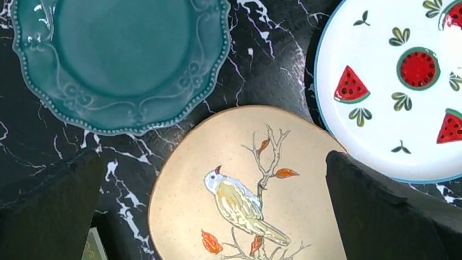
In the pointing direction, the distance still to close between the jaws and the peach floral plate at <243, 227> is 7 cm.
From the hand's current position, the peach floral plate at <243, 227> is to the right.
